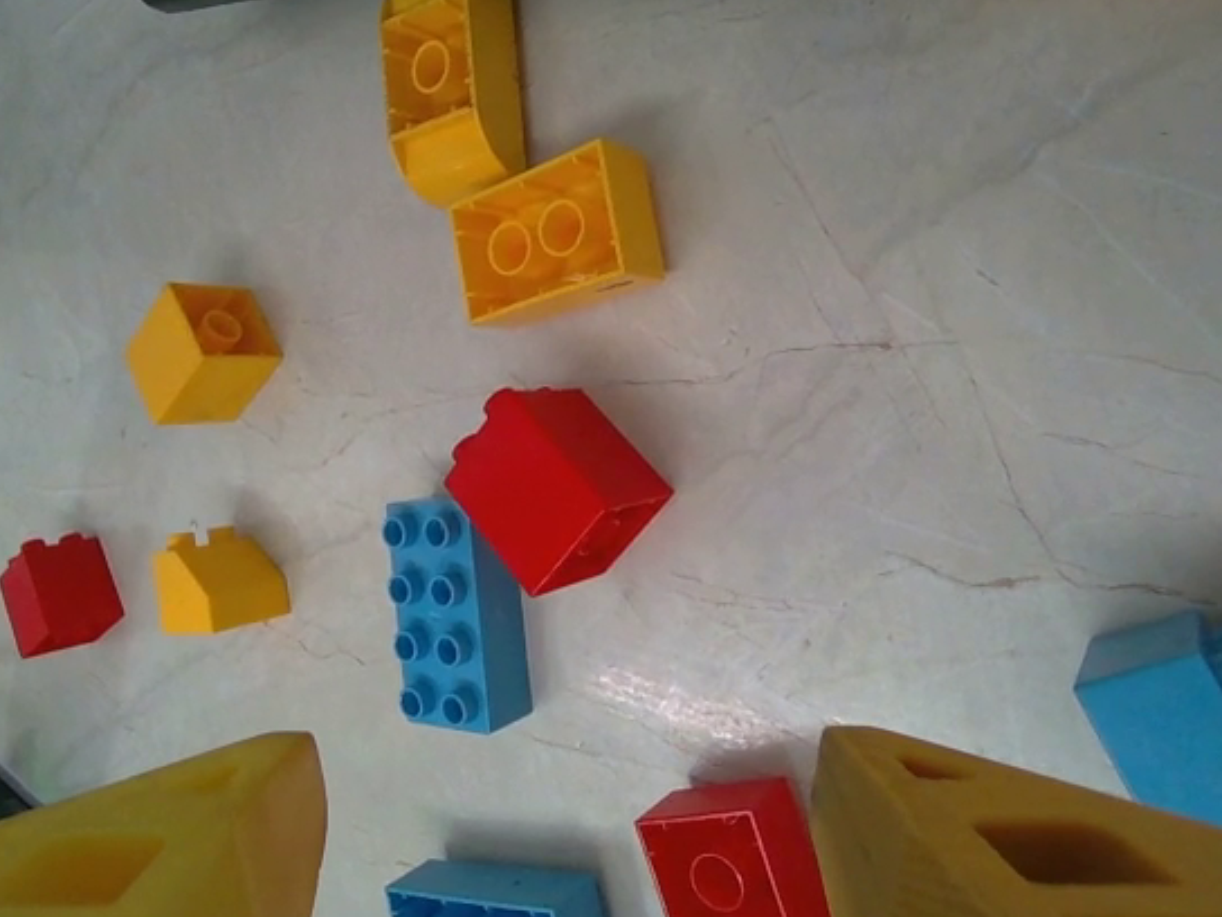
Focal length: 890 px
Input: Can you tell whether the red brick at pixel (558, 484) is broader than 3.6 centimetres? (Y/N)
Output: Y
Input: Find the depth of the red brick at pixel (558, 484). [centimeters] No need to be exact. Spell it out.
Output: twenty centimetres
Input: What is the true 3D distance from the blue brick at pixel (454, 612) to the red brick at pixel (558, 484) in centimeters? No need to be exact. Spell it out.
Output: six centimetres
